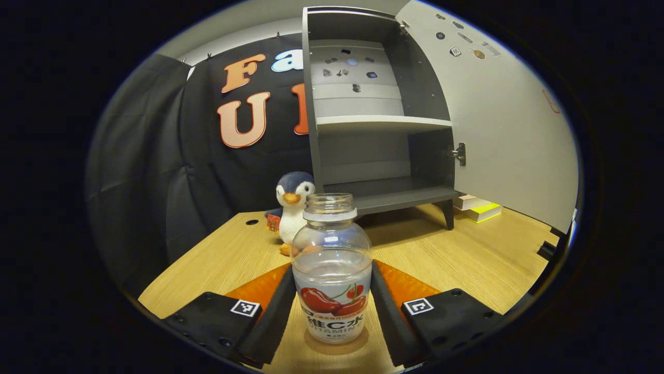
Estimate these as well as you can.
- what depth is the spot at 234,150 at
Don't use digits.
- Twenty-nine inches.
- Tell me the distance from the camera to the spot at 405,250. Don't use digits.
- Fourteen inches.
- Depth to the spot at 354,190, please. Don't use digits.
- Nineteen inches.
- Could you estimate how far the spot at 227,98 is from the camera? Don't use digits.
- Twenty-six inches.
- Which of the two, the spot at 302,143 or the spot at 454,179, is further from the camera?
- The spot at 302,143.
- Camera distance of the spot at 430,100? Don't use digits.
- Fifteen inches.
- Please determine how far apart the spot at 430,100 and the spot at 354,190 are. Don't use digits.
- Sixteen inches.
